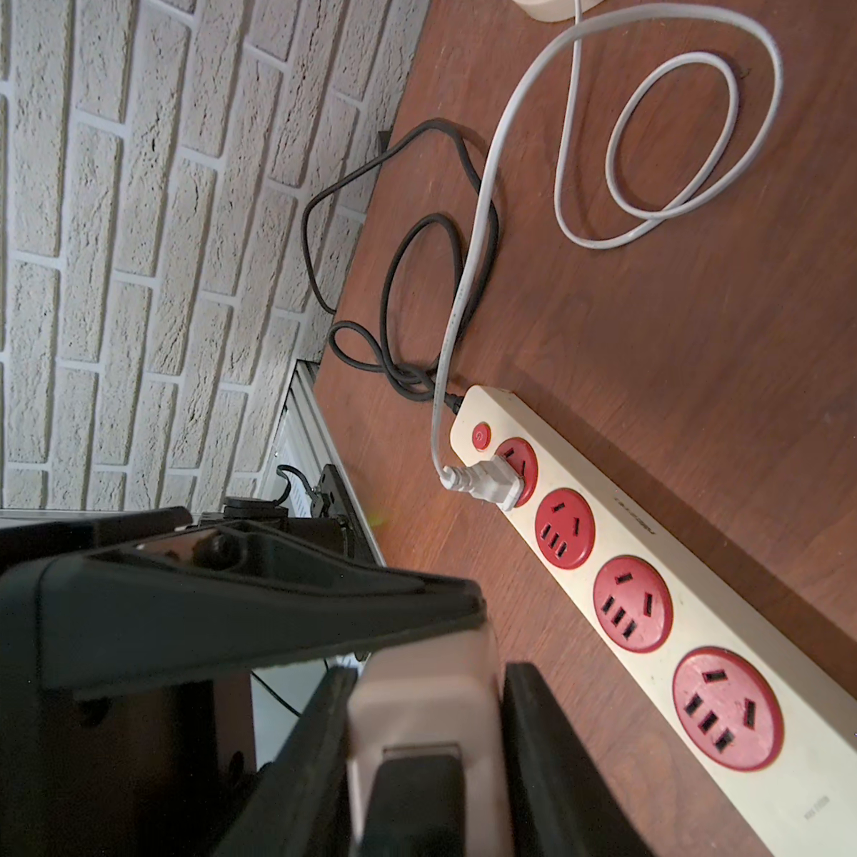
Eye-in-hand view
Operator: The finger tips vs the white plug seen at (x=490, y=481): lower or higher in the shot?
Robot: lower
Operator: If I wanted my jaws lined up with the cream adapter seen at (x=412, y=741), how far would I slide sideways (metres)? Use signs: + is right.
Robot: -0.004
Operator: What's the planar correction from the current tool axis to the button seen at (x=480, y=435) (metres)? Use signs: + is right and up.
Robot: (0.025, -0.054)
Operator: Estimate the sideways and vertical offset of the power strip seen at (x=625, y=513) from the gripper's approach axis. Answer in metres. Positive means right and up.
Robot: (0.086, -0.046)
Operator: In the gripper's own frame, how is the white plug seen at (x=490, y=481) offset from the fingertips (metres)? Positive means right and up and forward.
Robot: (0.028, -0.056, 0.158)
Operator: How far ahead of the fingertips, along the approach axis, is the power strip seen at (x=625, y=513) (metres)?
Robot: 0.118
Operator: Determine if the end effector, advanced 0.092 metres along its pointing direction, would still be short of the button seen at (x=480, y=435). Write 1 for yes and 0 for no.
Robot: 1
